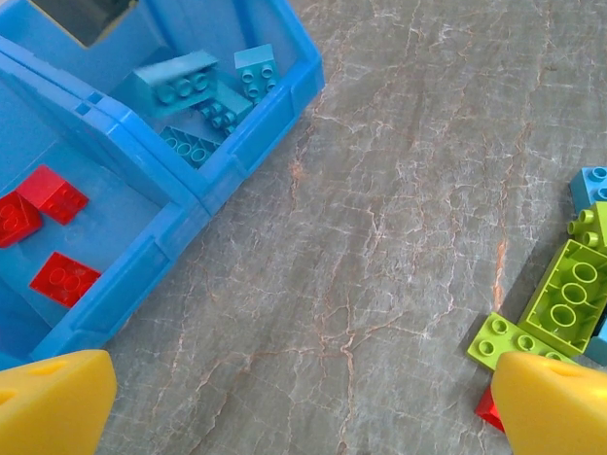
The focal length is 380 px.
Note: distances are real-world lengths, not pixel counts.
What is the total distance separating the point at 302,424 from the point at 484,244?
0.174 metres

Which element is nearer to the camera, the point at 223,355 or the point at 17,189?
the point at 223,355

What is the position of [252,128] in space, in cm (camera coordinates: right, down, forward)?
(-3.8, -7.3, 28.4)

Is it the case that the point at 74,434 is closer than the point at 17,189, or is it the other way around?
the point at 74,434

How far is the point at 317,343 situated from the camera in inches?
10.20

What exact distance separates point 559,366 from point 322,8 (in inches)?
17.21

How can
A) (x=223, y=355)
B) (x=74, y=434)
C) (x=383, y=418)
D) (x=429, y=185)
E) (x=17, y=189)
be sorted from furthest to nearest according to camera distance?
(x=17, y=189) > (x=429, y=185) > (x=223, y=355) > (x=383, y=418) > (x=74, y=434)

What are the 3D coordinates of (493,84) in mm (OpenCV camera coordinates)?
(167, -126, 336)

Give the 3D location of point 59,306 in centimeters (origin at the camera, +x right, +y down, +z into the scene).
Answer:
(-19.4, 6.3, 29.9)

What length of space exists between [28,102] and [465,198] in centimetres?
37.3

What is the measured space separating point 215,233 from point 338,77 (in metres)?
0.192

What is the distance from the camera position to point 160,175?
0.807ft

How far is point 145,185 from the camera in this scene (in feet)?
0.923

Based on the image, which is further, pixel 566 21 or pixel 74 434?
pixel 566 21

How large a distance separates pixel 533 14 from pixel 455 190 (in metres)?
0.216

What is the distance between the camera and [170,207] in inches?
10.22

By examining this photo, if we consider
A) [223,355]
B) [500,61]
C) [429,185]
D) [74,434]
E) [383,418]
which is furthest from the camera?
[500,61]

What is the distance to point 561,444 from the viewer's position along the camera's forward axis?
0.072 meters

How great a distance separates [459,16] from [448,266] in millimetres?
269

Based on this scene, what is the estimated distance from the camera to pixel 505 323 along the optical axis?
233 mm

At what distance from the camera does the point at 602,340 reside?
207 mm

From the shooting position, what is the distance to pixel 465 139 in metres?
0.314

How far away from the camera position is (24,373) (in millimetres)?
76
